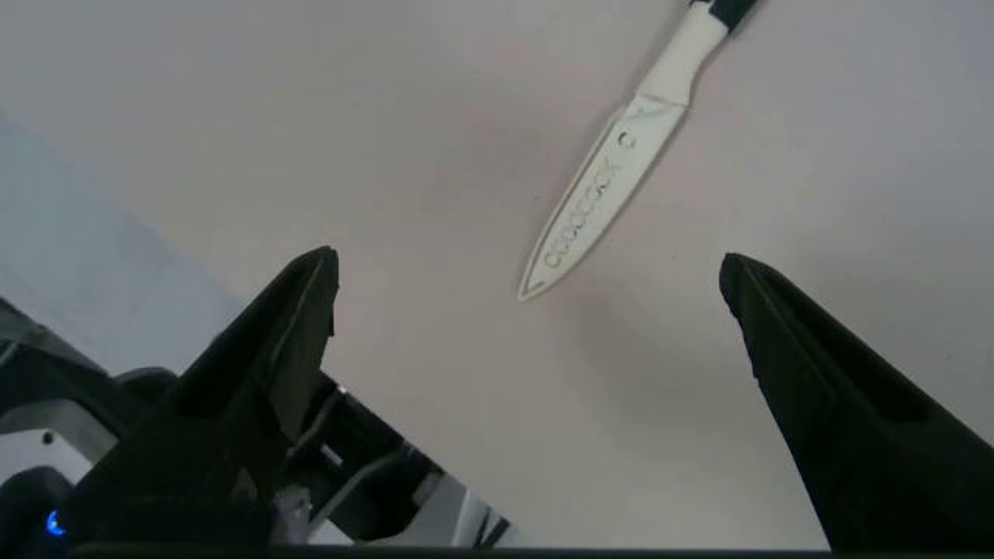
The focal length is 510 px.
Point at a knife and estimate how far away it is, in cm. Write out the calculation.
Position in the image: (643, 123)
Edges: (605, 128), (652, 160)
Apparent span = sqrt((652 - 605)**2 + (160 - 128)**2) = 57 px
True span ~ 2.8 cm
Depth = focal length * true span / apparent span = 510 * 2.8 / 57 = 25.1 cm
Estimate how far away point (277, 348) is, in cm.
8.8
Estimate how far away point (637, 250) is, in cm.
24.8
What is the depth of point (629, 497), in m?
0.245
